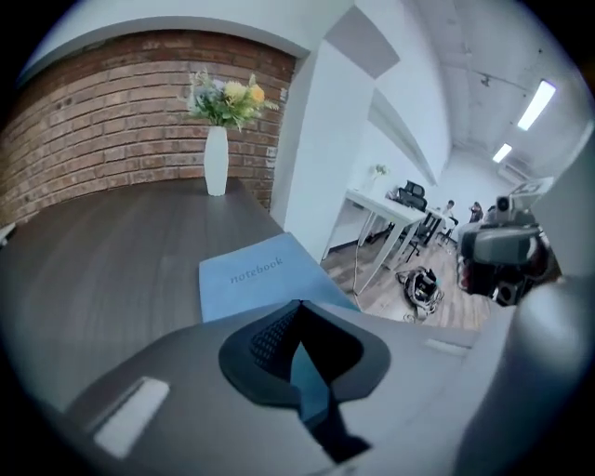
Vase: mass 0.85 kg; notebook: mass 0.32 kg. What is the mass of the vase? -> 0.85 kg
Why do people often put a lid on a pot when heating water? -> A lid traps heat and steam, so the water boils sooner.
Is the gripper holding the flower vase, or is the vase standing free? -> Standing free
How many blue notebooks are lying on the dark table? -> One
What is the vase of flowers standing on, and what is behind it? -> The vase is standing on the dark table with a brick wall behind it.
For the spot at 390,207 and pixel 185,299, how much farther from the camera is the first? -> 0.717 m
